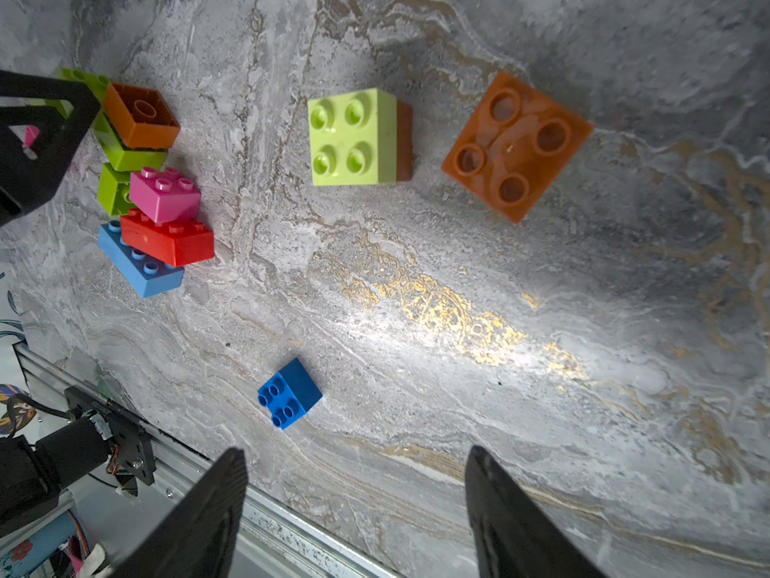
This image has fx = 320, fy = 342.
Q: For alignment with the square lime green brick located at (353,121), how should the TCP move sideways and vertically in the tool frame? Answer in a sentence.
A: In the plane normal to the approach direction, the tool must move to align with the square lime green brick located at (353,121) by 0.1 inches left and 3.3 inches up.
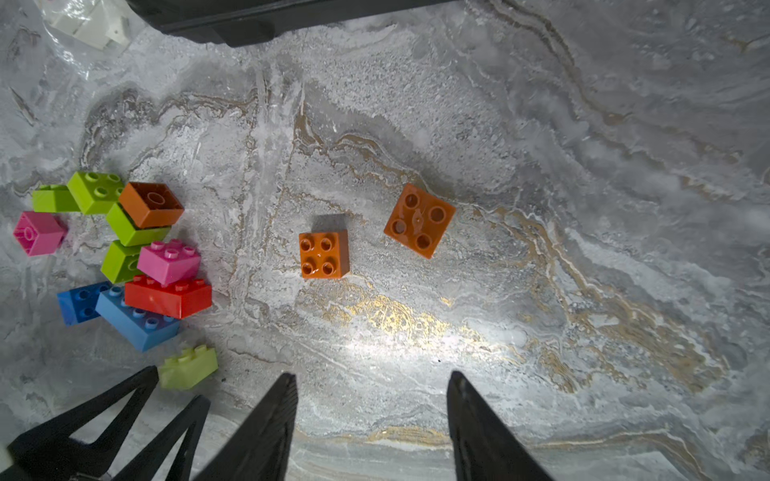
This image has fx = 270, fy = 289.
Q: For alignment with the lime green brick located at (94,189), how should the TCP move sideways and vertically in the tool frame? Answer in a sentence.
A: In the plane normal to the approach direction, the tool must move to align with the lime green brick located at (94,189) by 9.8 inches left and 0.6 inches up.
